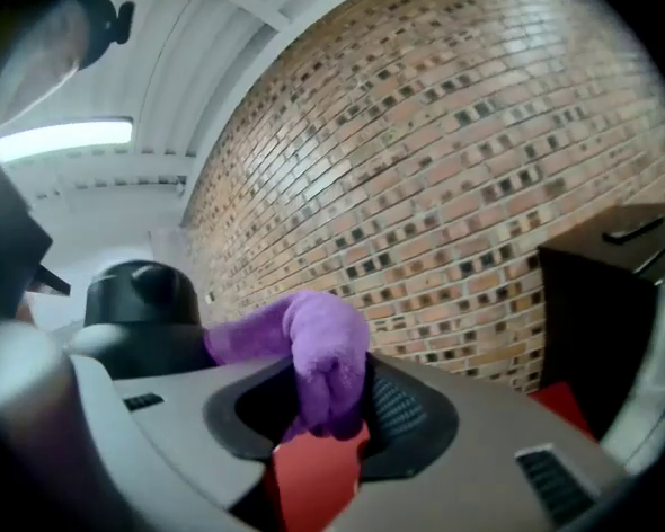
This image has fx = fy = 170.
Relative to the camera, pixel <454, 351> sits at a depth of 517 millimetres.
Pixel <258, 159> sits 797 millimetres from the camera.
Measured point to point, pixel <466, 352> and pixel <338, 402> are 686 millimetres apart.
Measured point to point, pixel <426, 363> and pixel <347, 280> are 476 millimetres apart.
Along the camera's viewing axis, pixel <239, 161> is 886 millimetres out.
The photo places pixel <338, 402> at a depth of 84 millimetres.
